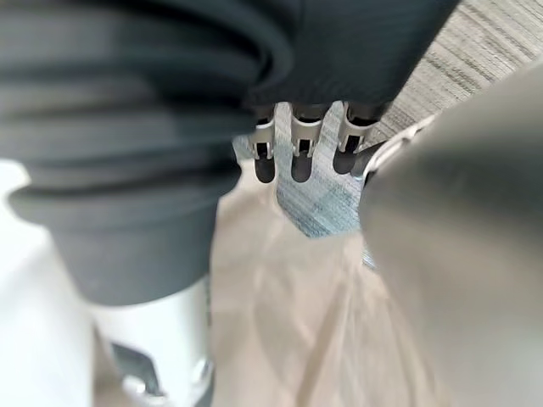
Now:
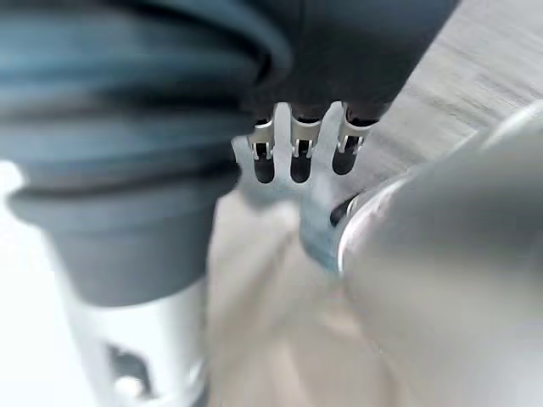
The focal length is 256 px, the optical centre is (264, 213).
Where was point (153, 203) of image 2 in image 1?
on the gripper
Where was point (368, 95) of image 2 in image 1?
on the gripper
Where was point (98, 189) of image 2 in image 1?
on the gripper
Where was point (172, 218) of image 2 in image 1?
on the gripper
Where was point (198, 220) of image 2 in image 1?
on the gripper
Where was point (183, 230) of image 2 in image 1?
on the gripper
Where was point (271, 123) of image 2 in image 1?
on the gripper
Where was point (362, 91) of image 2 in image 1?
on the gripper
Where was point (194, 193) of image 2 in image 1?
on the gripper
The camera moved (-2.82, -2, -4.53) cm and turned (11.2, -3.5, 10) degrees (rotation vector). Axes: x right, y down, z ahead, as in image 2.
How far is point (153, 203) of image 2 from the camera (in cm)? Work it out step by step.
In image 1: it moves with the camera, so can't triangulate
Estimated depth ≈ 5.4 cm
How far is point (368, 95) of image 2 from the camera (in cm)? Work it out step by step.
In image 1: it moves with the camera, so can't triangulate
Estimated depth ≈ 8.4 cm
